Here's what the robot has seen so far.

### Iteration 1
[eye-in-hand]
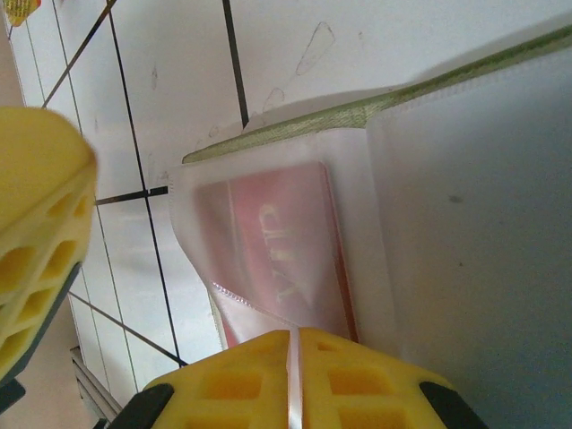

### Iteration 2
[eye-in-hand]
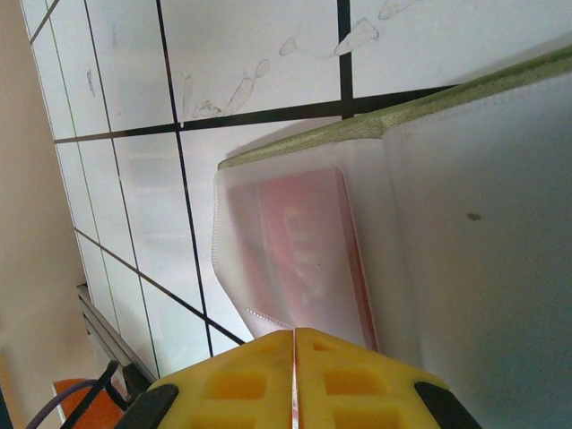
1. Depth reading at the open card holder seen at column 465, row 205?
Approx. 6.9 centimetres
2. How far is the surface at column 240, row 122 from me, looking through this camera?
Approx. 12.7 centimetres
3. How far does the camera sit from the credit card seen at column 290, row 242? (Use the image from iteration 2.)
Approx. 10.9 centimetres
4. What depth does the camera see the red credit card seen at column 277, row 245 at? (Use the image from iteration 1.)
Approx. 10.8 centimetres
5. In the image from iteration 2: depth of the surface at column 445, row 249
Approx. 7.4 centimetres
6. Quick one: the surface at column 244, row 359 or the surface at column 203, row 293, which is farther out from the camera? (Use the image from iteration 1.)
The surface at column 203, row 293
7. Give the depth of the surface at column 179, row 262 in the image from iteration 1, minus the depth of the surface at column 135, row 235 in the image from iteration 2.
-6.6 centimetres
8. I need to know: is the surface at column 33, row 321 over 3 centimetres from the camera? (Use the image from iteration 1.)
Yes
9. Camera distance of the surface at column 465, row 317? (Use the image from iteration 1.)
Approx. 7.5 centimetres
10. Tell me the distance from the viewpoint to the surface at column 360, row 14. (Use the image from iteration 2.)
Approx. 8.3 centimetres
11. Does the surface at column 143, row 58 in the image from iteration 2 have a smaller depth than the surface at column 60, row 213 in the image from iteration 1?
No
